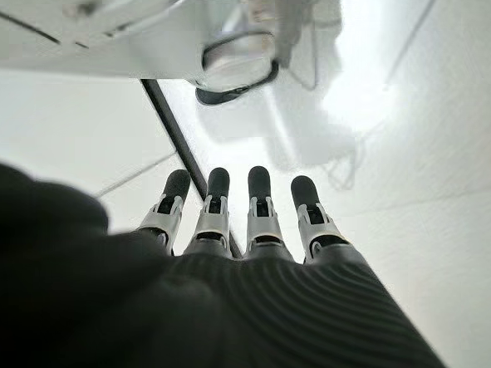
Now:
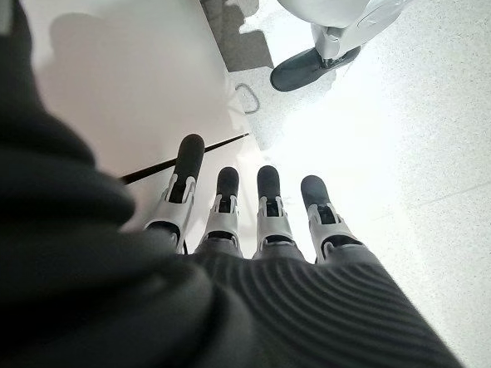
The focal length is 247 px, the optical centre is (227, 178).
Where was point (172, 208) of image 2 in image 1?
on the gripper
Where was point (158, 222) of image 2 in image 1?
on the gripper
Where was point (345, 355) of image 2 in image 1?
on the gripper
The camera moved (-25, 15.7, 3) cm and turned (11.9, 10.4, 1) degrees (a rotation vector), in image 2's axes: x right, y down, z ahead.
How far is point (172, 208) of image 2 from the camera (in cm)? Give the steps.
Same point in image 1: it moves with the camera, so can't triangulate
Depth ≈ 10.5 cm
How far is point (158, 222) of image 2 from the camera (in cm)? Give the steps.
Same point in image 1: it moves with the camera, so can't triangulate
Depth ≈ 9.7 cm
